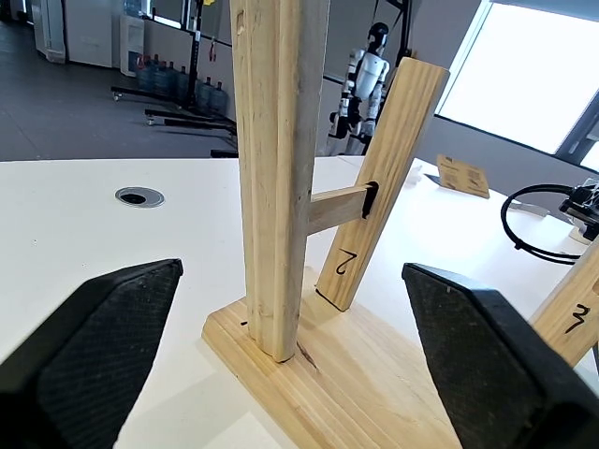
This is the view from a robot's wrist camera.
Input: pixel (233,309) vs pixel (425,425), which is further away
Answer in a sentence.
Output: Pixel (233,309) is further away.
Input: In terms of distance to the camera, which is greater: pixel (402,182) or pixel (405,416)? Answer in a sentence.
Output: I'd go with pixel (402,182).
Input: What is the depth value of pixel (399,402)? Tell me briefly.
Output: Looks like 19.8 centimeters.
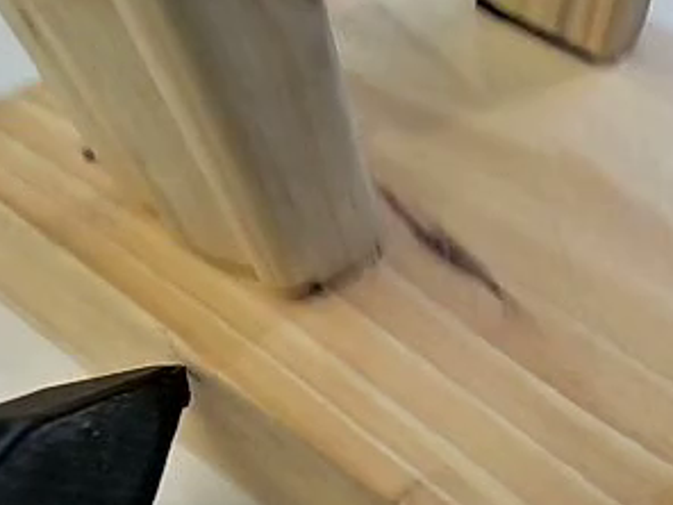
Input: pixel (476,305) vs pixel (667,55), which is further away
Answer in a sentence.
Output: Pixel (667,55) is further away.
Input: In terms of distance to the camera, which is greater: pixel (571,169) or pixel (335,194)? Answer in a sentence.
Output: I'd go with pixel (571,169).
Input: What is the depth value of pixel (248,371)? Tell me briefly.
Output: Looks like 10.1 centimeters.
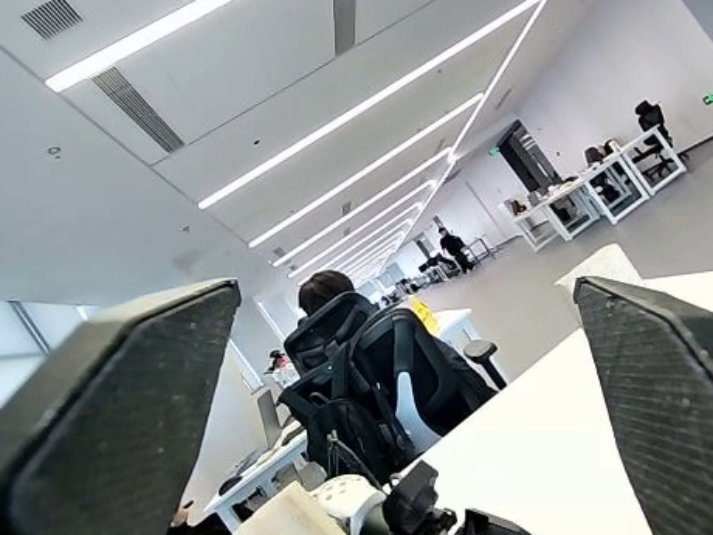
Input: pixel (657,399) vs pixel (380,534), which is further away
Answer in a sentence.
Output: Pixel (380,534) is further away.
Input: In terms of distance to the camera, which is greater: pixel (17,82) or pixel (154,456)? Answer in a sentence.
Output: I'd go with pixel (17,82).
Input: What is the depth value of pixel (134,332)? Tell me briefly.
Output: Looks like 6.7 centimeters.
